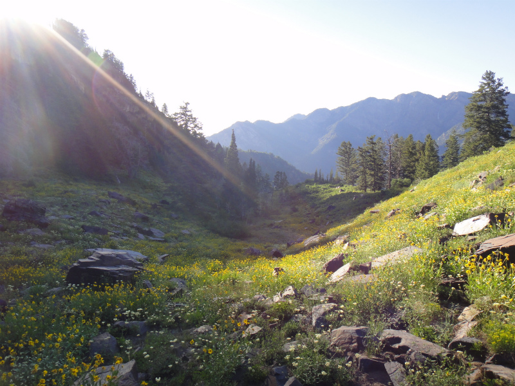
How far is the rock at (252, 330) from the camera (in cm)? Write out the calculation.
Edge pixels: (244, 336), (257, 325)
Physical size: about 36.7 cm
Size in the image = sqrt((257 - 244)^2 + (336 - 325)^2) = 17 px
Focal length: about 250 px
Distance from the camera = focal length * physical size / size in the image = 250 * 36.7 / 17 = 539.7 cm
